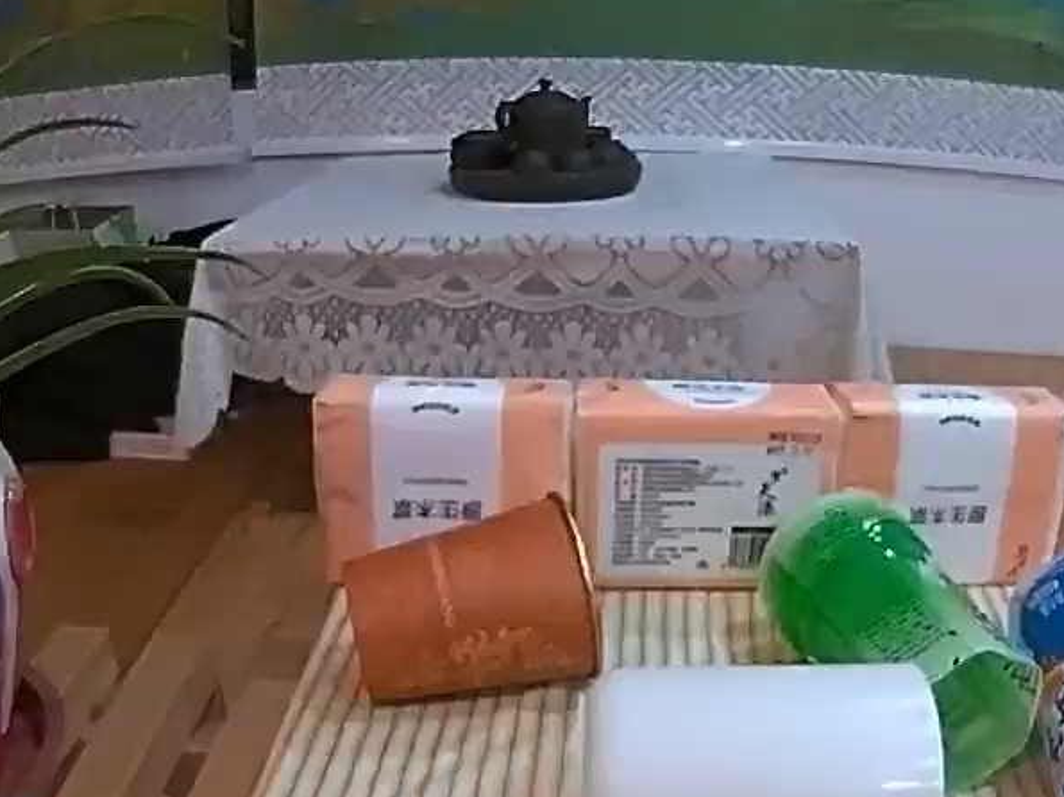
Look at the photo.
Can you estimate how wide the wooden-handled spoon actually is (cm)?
no wooden-handled spoon in this image

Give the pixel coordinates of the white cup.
(764, 790)

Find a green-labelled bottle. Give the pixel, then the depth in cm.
(900, 617), 35.5 centimeters

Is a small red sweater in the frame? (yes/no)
no

